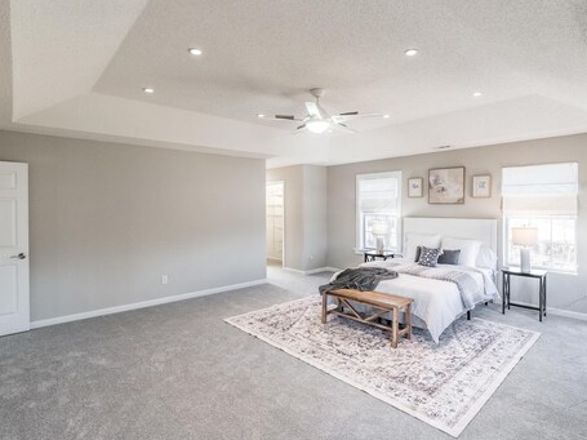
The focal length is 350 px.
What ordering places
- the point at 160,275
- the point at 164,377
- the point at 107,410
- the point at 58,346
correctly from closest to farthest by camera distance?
the point at 107,410 < the point at 164,377 < the point at 58,346 < the point at 160,275

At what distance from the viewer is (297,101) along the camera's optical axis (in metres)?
4.19

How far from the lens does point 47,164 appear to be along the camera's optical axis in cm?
447

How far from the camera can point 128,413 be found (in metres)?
2.61

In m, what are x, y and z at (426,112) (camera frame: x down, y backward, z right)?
(-1.53, -4.80, 1.89)

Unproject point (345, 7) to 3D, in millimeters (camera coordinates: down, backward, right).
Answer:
(-1370, -2172, 335)

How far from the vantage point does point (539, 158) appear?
4.63m

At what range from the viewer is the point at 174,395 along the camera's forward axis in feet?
9.32

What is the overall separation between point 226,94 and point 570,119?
4.08 meters

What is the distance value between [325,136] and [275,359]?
14.6 feet

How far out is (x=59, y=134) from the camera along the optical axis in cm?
442

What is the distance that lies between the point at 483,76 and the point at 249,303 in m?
4.18

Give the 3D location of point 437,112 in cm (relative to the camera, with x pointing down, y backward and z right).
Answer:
(-153, -482, 207)

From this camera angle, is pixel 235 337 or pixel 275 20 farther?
pixel 235 337

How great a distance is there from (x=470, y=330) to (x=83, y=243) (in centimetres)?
497

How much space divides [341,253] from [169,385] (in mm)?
5046

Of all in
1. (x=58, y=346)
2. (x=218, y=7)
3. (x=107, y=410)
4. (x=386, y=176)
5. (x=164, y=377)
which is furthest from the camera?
(x=386, y=176)

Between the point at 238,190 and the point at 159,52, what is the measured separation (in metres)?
3.44

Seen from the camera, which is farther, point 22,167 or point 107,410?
point 22,167

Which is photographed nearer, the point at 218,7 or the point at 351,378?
the point at 218,7

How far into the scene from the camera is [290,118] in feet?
12.2

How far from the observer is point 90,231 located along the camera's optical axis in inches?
190

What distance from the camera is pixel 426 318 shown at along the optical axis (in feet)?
12.0
